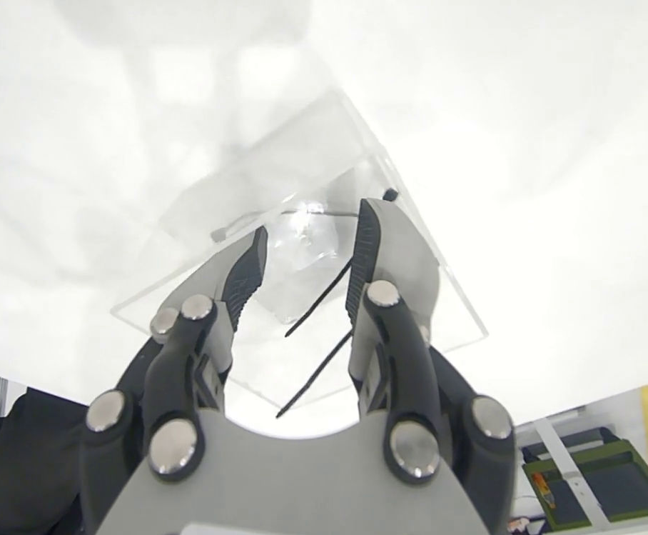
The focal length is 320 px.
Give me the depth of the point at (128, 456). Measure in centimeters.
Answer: Somewhere near 6.6 cm.
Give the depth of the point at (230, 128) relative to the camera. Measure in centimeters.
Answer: I'd estimate 9.9 cm.
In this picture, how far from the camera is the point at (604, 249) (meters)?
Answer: It's 0.165 m away.
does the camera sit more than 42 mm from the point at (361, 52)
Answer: yes
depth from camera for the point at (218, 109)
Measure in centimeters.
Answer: The point at (218, 109) sits about 9.4 cm away.
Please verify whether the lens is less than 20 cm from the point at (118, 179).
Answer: yes
